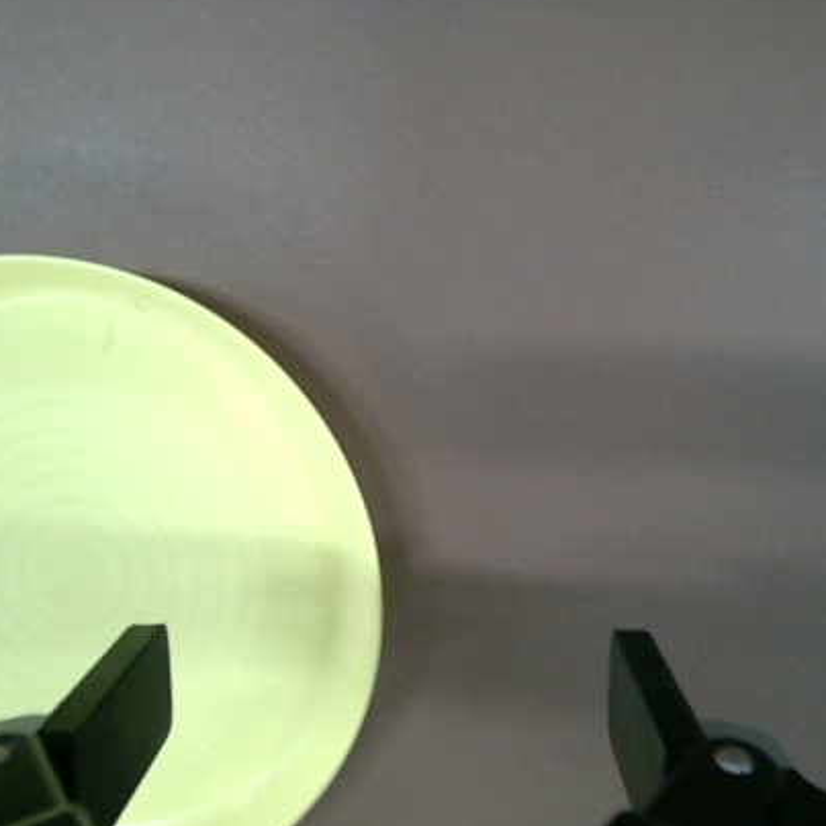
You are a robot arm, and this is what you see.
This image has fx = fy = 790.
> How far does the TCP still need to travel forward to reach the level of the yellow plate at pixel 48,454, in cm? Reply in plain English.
The gripper's remaining advance to be level with the yellow plate at pixel 48,454 is 5.9 centimetres.
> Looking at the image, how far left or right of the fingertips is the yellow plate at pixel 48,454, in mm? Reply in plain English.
Seen from the wrist camera, the yellow plate at pixel 48,454 is offset from the fingertips by 100 millimetres to the left.
